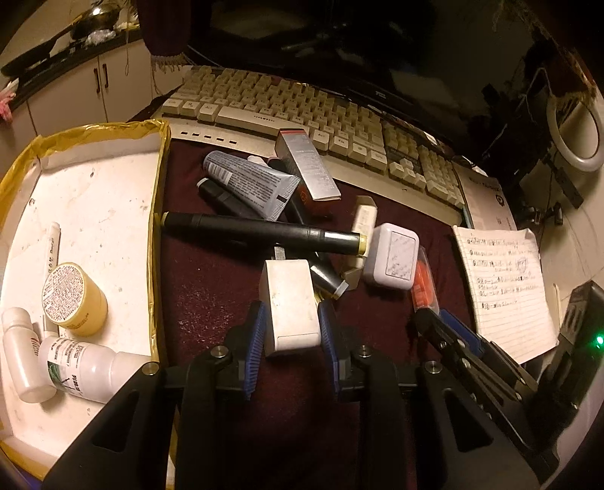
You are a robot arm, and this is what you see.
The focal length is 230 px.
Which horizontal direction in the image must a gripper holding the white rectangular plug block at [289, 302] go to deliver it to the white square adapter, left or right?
Right
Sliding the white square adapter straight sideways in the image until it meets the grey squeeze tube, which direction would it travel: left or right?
Left
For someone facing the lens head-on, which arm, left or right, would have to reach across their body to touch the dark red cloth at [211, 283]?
Left
